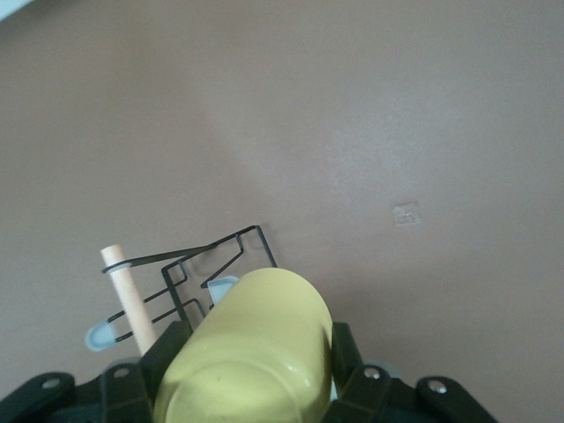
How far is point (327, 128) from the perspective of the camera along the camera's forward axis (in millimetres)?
386

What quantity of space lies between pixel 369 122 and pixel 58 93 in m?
0.410

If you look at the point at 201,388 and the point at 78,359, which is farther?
the point at 78,359

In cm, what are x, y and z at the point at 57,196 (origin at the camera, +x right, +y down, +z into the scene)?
(-30.4, -2.1, 45.3)

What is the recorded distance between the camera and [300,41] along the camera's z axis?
0.393 metres

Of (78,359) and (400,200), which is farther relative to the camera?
(78,359)

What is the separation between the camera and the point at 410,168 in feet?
1.206

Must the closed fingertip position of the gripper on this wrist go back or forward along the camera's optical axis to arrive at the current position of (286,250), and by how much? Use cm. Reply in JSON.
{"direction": "forward", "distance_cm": 22.9}

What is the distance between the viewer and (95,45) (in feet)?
1.456

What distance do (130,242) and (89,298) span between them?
0.313ft

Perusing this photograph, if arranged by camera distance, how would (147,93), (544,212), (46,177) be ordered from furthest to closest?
1. (46,177)
2. (147,93)
3. (544,212)

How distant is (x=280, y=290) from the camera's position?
16.2cm

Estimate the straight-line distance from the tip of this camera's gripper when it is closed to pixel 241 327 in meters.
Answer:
0.046

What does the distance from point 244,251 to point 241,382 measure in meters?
0.292

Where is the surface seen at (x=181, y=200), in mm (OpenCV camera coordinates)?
(-125, -15, 418)

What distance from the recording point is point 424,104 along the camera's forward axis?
365mm

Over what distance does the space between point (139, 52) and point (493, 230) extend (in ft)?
1.530

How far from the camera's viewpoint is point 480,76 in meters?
0.354

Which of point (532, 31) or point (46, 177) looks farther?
point (46, 177)

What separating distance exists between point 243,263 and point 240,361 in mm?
291

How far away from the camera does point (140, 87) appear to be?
0.431 meters

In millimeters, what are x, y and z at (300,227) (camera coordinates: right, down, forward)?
(19, 17, 390)

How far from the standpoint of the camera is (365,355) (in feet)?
1.226

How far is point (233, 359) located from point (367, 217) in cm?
28.8

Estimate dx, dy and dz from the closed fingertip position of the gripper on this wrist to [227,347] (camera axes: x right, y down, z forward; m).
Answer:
(-0.008, -0.014, -0.050)

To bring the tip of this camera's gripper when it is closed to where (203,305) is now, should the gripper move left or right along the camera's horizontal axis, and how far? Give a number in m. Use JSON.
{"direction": "left", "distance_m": 0.087}

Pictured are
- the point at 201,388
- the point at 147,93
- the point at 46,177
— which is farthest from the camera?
the point at 46,177
